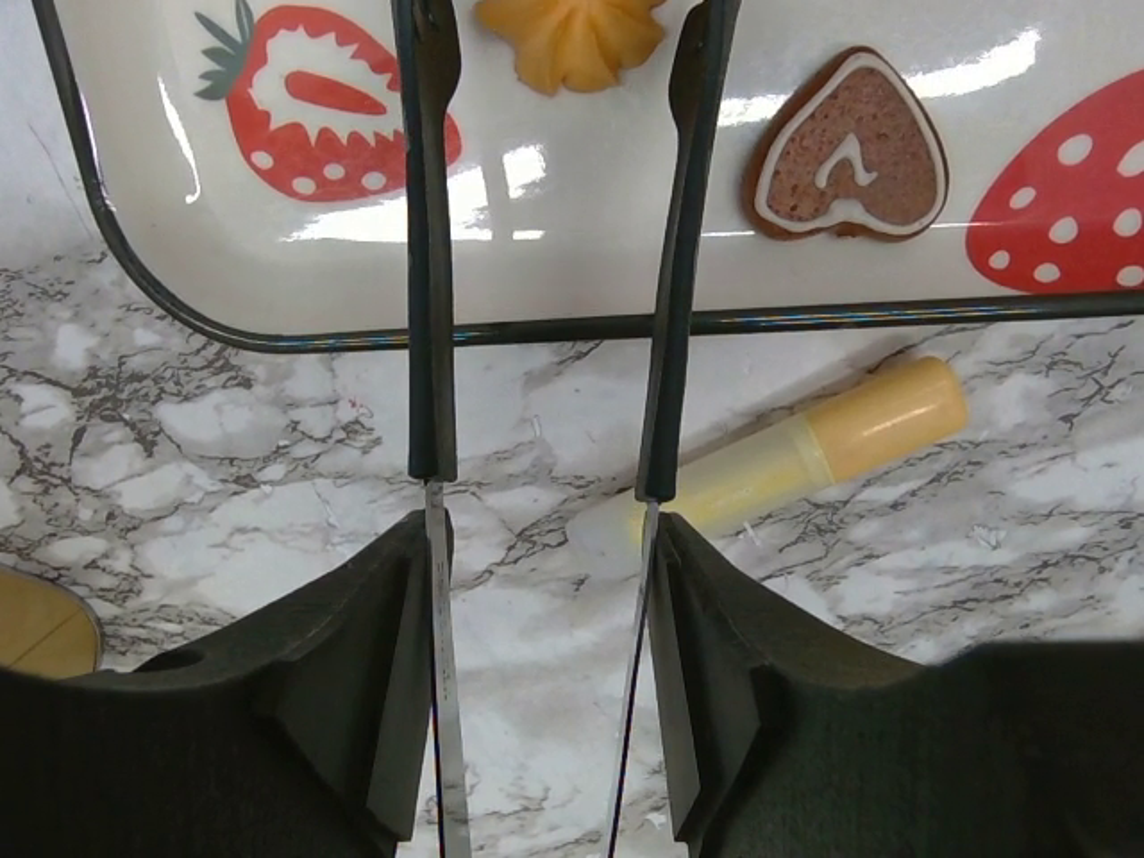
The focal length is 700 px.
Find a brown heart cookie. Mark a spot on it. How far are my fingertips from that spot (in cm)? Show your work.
Where the fingertips would meet: pixel (546, 526), depth ≈ 14.9 cm
Brown heart cookie: pixel (848, 161), depth ≈ 17.1 cm
Forward = object depth − fingertip depth = 17.1 − 14.9 = 2.2 cm
Right of the fingertips ≈ 7.3 cm
Down from the fingertips ≈ -8.7 cm
Total distance = √(forward² + right² + down²) = √(2.2² + 7.3² + (-8.7)²) = 11.6 cm
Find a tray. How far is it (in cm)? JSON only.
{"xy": [256, 218], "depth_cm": 18.9}
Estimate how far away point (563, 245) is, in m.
0.19
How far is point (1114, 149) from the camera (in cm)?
17.7
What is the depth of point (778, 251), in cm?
18.7
